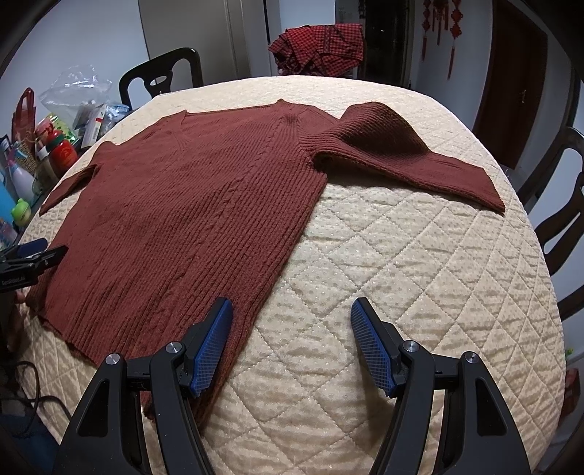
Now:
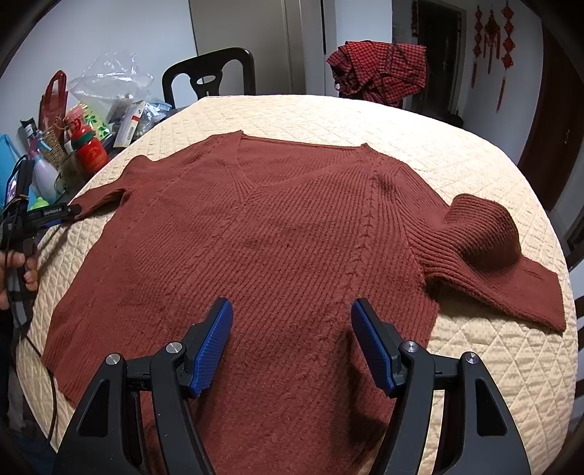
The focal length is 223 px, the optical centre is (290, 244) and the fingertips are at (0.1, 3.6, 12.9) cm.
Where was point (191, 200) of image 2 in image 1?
[145, 158]
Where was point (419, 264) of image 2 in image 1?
[305, 151]
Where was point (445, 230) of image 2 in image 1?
[329, 128]
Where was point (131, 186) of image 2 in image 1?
[101, 162]
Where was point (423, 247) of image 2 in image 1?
[310, 141]
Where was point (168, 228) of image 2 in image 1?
[129, 177]
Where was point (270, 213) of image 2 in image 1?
[200, 150]
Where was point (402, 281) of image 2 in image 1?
[290, 163]
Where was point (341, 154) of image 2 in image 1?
[261, 110]
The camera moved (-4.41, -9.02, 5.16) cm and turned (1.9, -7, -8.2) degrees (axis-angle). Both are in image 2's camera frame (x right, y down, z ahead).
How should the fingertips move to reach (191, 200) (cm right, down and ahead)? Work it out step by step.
In image 1: (145, 158)
Lens distortion: too large to triangulate
Depth by eye ≈ 22.2 cm
Right of the camera ≈ -10.8 cm
Down from the camera ≈ -4.8 cm
From the fingertips = (right, down, depth) - fingertips = (-10.8, -4.8, 22.2) - (0.1, 3.6, 12.9) = (-10.9, -8.4, 9.3) cm
Between the fingers? no
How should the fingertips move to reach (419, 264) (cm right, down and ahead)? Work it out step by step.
In image 1: (305, 151)
Lens distortion: too large to triangulate
Depth by eye ≈ 14.4 cm
Right of the camera ≈ 9.5 cm
Down from the camera ≈ 1.5 cm
From the fingertips = (right, down, depth) - fingertips = (9.5, 1.5, 14.4) - (0.1, 3.6, 12.9) = (9.4, -2.1, 1.5) cm
Between the fingers? no
